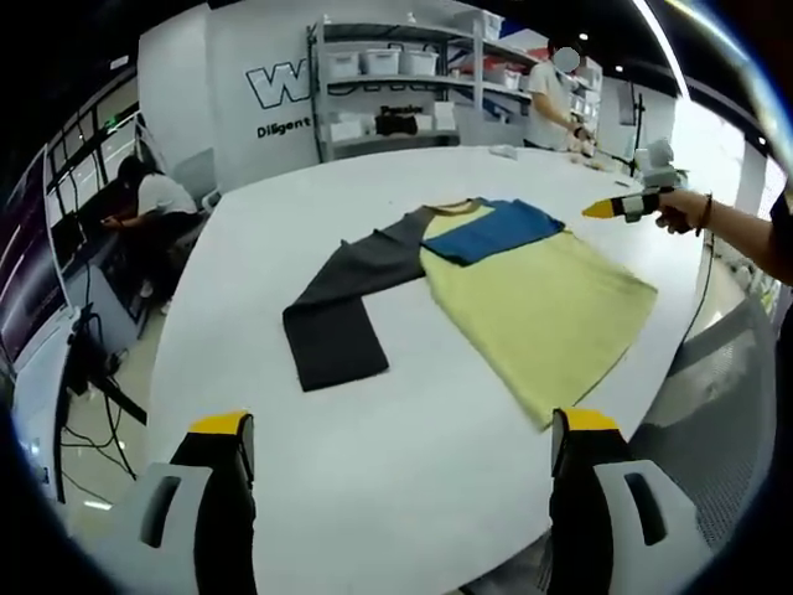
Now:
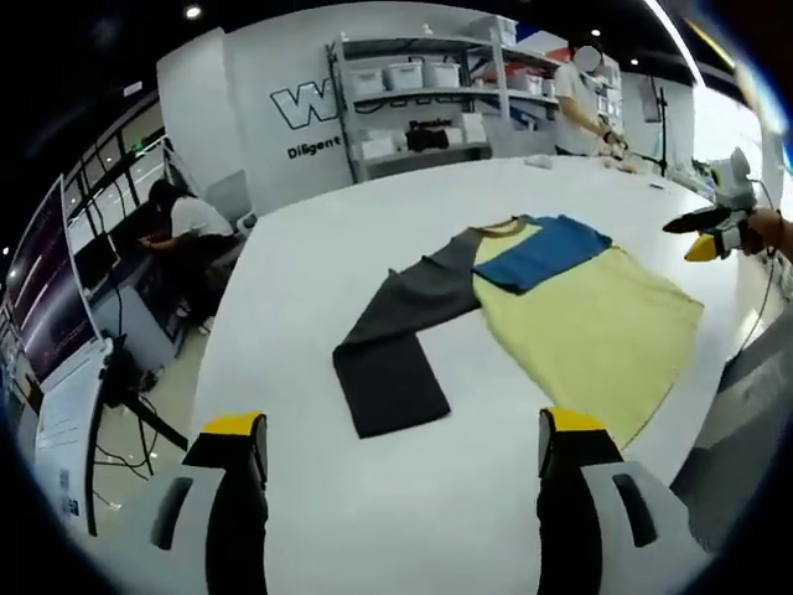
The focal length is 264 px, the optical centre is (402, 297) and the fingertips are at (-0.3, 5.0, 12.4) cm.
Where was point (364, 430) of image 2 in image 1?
[308, 384]
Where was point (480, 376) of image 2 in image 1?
[421, 338]
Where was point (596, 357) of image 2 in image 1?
[538, 328]
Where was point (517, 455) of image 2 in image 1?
[459, 417]
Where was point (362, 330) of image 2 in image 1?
[312, 294]
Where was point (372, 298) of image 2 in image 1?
[323, 265]
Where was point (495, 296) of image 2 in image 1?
[439, 267]
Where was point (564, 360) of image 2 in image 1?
[505, 328]
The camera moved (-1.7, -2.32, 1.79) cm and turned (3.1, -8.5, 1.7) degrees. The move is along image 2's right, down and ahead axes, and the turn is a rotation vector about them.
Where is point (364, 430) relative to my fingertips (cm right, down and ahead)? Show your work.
Match in image 1: (308, 384)
Lens distortion: too large to triangulate
Depth ~ 21.6 cm
Right of the camera ~ -3.4 cm
Down from the camera ~ 12.1 cm
Offset = (right, down, depth) - fingertips = (-3.4, 12.1, 21.6) - (-0.3, 5.0, 12.4) = (-3.1, 7.1, 9.2) cm
Between the fingers? no
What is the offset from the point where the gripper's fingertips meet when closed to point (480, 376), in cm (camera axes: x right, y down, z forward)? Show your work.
Match in image 1: (421, 338)
Lens distortion: too large to triangulate
Depth ~ 24.6 cm
Right of the camera ~ 7.7 cm
Down from the camera ~ 7.8 cm
Offset = (right, down, depth) - fingertips = (7.7, 7.8, 24.6) - (-0.3, 5.0, 12.4) = (8.0, 2.8, 12.2) cm
Between the fingers? no
